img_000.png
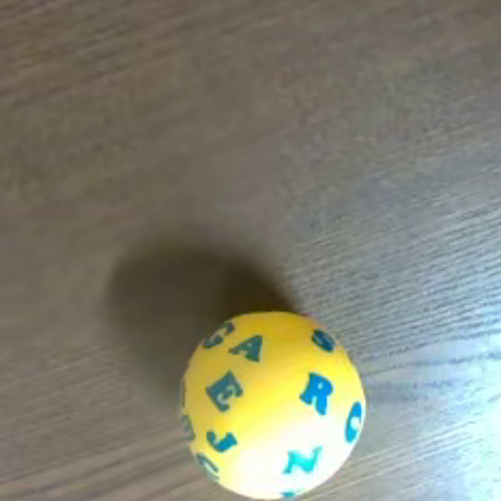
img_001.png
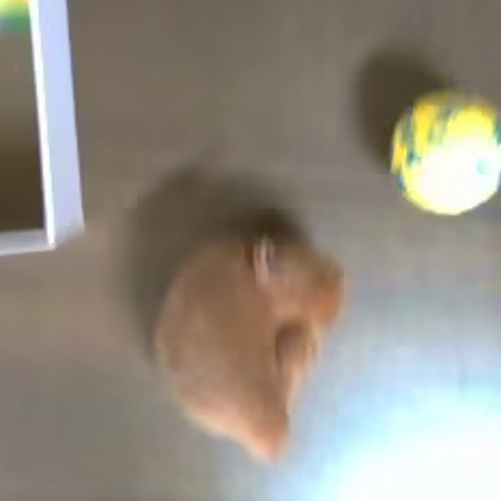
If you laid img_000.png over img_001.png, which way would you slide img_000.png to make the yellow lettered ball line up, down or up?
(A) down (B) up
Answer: B
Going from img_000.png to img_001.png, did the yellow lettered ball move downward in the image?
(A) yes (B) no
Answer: B
